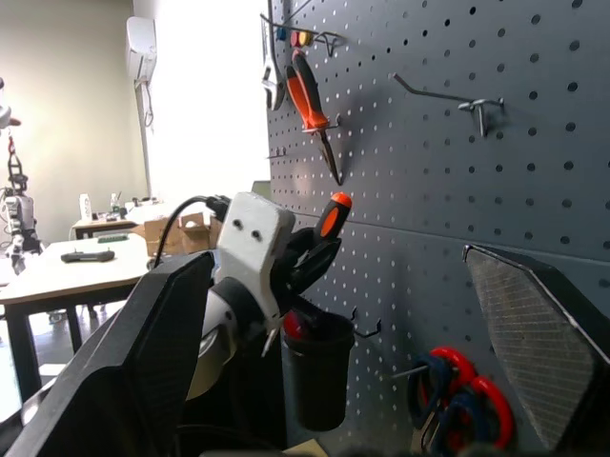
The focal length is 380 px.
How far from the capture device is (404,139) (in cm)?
36.3

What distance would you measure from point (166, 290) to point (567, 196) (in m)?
0.26

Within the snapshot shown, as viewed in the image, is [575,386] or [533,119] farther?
[533,119]

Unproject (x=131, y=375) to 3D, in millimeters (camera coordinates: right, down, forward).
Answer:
(-28, 24, 61)

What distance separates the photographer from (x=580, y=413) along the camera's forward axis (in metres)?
0.06

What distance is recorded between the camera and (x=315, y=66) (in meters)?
0.50

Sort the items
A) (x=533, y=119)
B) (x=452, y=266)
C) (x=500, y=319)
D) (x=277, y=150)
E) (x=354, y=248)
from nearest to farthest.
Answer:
(x=500, y=319)
(x=533, y=119)
(x=452, y=266)
(x=354, y=248)
(x=277, y=150)

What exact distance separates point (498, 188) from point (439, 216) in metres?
0.07

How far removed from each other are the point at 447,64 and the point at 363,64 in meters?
0.12

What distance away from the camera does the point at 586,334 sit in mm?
64

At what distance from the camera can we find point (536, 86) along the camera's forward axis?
242mm

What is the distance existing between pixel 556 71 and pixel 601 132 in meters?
0.05

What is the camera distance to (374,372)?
18.60 inches

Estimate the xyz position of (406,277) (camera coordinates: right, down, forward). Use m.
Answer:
(0.111, 0.051, 0.391)

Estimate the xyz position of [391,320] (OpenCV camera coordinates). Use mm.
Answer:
(103, 104, 427)

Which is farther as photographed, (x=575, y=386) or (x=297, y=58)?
(x=297, y=58)

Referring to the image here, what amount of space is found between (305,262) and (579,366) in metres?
0.29

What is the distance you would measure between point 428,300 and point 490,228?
0.349 feet

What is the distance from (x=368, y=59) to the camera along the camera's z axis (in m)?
0.39

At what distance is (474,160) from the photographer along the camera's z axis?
293mm

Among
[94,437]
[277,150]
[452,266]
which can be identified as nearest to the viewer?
[94,437]

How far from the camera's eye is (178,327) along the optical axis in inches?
3.09

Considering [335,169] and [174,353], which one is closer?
[174,353]
